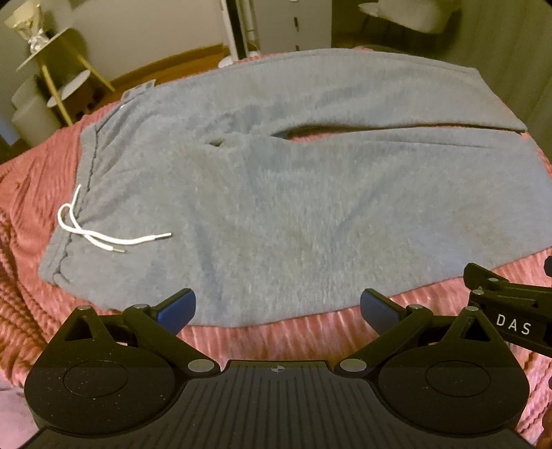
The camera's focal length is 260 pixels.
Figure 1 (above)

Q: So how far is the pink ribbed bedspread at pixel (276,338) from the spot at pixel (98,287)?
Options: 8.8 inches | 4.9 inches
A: 8.8 inches
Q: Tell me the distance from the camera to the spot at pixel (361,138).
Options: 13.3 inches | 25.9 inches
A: 13.3 inches
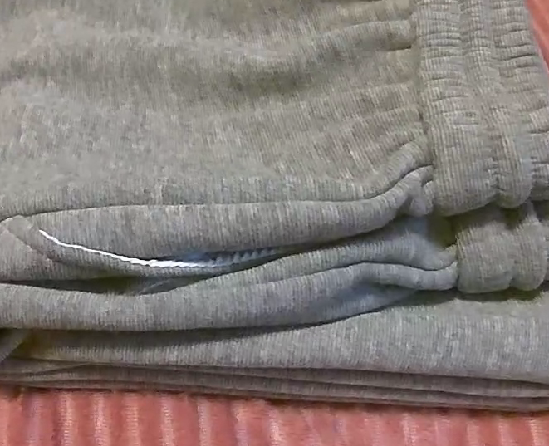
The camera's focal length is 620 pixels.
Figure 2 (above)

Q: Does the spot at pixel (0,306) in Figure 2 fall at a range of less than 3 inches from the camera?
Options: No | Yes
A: No
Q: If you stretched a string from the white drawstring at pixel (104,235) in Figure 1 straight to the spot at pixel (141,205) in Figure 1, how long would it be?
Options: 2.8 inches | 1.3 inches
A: 2.8 inches
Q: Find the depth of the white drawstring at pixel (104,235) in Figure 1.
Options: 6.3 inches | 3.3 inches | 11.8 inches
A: 11.8 inches
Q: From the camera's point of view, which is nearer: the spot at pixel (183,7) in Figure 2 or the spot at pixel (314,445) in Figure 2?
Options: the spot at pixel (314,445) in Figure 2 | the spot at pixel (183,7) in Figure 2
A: the spot at pixel (314,445) in Figure 2
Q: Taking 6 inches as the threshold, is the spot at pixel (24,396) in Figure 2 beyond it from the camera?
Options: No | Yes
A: Yes
